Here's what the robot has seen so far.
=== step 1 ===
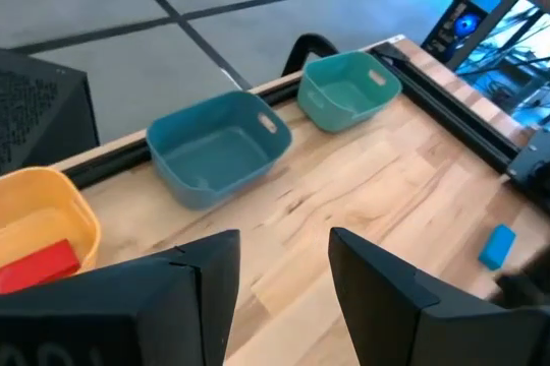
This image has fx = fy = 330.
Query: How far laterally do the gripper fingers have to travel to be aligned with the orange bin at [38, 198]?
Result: That's 21.5 centimeters to the left.
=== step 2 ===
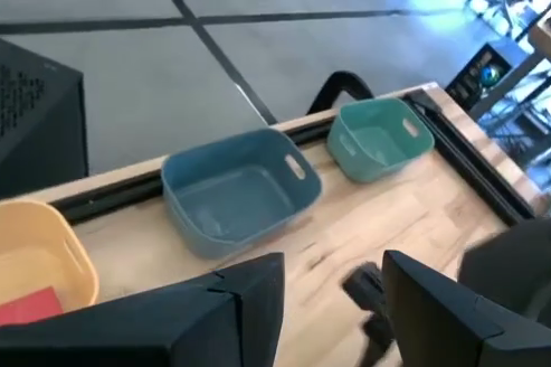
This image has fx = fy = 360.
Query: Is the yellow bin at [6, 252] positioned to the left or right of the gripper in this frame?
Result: Left!
